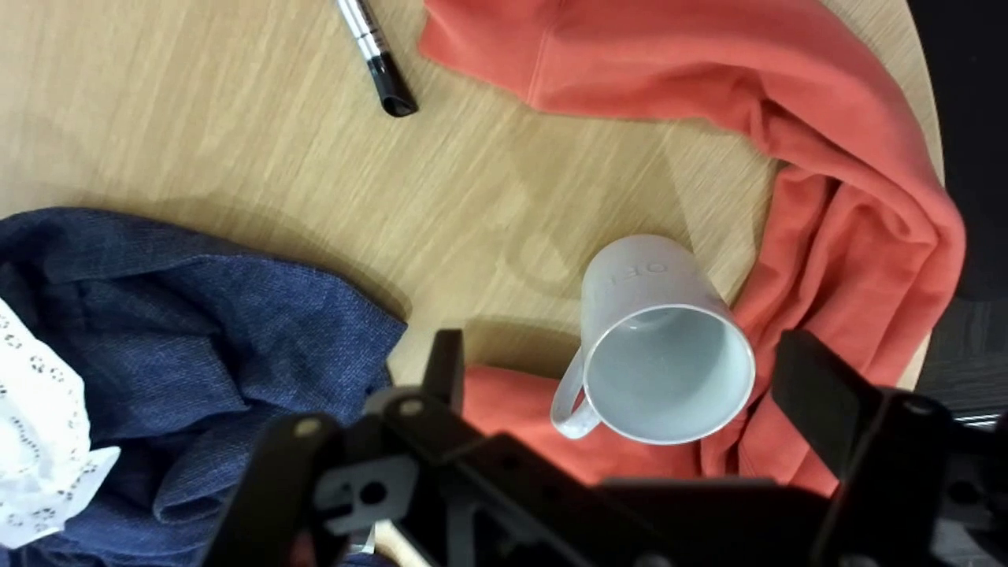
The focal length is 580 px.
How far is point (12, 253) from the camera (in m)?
0.413
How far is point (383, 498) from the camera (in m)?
0.114
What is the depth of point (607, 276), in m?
0.346
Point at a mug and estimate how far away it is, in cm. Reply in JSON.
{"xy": [635, 292], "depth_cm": 30.8}
